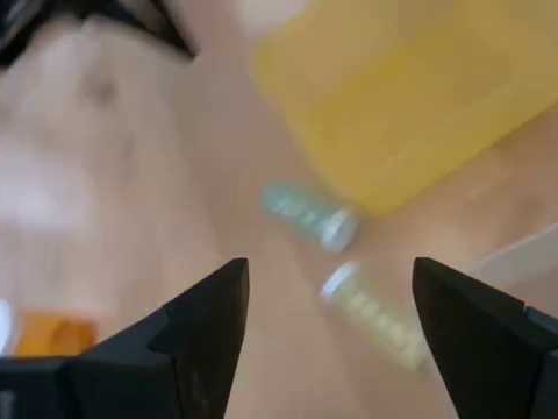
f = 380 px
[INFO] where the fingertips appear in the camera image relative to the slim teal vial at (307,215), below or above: Below.
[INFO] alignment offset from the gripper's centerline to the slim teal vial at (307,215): 0.009 m left / 0.034 m down.
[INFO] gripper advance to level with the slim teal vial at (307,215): 0.130 m.
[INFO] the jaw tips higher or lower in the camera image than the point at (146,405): Higher.
